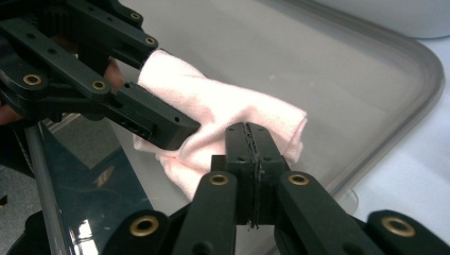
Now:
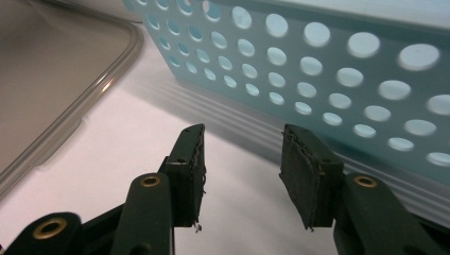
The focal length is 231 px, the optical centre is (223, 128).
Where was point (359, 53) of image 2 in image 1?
out of view
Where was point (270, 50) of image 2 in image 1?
out of view
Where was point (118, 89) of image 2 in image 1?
[407, 156]
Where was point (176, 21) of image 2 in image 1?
out of view
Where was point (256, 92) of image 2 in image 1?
out of view
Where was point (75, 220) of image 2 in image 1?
on the gripper
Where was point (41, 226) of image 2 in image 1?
on the gripper
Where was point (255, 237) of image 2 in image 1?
out of view
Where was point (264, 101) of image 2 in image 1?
out of view
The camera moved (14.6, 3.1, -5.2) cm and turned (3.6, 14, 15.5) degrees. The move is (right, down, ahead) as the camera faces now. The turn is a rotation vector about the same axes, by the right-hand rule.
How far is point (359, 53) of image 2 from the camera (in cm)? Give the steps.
Match in image 1: out of view, so can't triangulate
Estimated depth ≈ 7.6 cm
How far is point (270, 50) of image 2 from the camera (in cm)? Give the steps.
Match in image 1: out of view, so can't triangulate
Estimated depth ≈ 9.8 cm
